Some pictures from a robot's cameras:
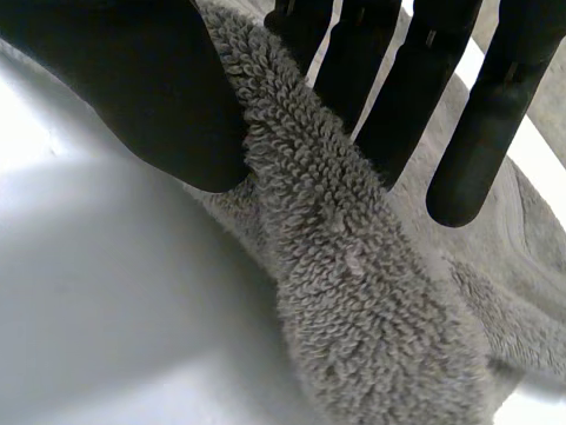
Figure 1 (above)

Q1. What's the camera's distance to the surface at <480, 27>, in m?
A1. Looking through the camera, the surface at <480, 27> is about 0.631 metres away.

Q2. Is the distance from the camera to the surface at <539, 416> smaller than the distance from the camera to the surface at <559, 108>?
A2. Yes

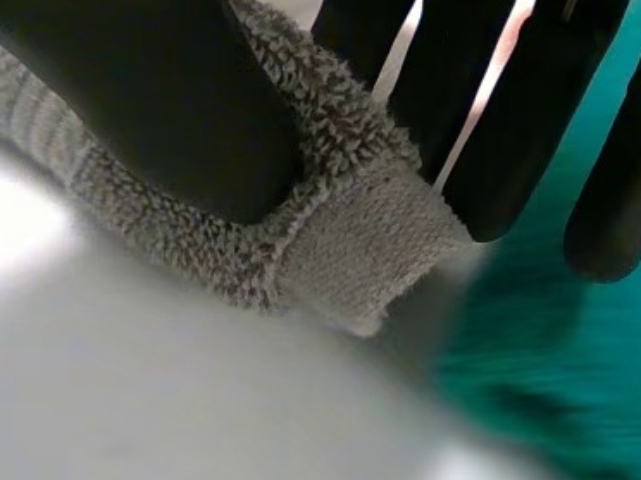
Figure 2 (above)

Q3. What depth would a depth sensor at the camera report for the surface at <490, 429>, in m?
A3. Relative to the camera, the surface at <490, 429> sits at a depth of 0.165 metres.

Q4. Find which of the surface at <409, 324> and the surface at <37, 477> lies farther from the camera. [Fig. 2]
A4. Comparing how far the surface at <409, 324> and the surface at <37, 477> are from the camera, the farther is the surface at <409, 324>.

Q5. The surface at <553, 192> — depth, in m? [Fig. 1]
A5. The camera depth at the surface at <553, 192> is 0.504 metres.

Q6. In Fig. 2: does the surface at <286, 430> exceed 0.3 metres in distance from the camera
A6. No

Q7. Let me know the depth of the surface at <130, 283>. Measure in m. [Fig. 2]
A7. The distance from the camera to the surface at <130, 283> comes out to 0.148 metres.

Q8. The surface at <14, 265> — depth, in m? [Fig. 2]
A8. Relative to the camera, the surface at <14, 265> sits at a depth of 0.141 metres.

